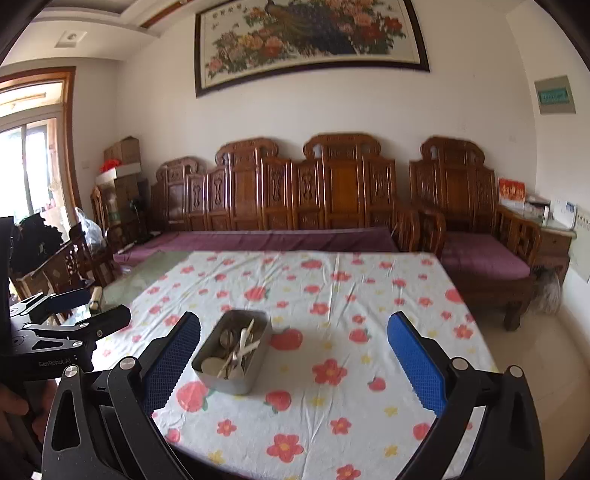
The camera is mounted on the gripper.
Camera distance of the point at x=289, y=201?
(A) 469 millimetres
(B) 861 millimetres
(C) 1579 millimetres
=> C
Depth of the point at x=410, y=354 from the viewer?
(A) 85 millimetres
(B) 146 millimetres
(C) 252 millimetres
=> A
Who's farther from the camera here, the point at x=233, y=182 or the point at x=301, y=324?
(A) the point at x=233, y=182
(B) the point at x=301, y=324
=> A
Checking: how far is the point at x=110, y=364 from my camera right now?
(A) 632 millimetres
(B) 393 millimetres
=> B
Assess if the point at x=257, y=304 is at a larger distance from the camera than the point at x=425, y=401.
(A) Yes
(B) No
=> A
Estimate the distance that separates the point at x=110, y=364 and the point at x=289, y=201.
(A) 2086 millimetres
(B) 624 millimetres
(C) 1395 millimetres
(D) 933 millimetres
=> C
Determine the distance from the point at x=425, y=401 to the point at x=257, y=304.
(A) 5641 millimetres
(B) 1289 millimetres
(C) 616 millimetres
(D) 2696 millimetres
=> C
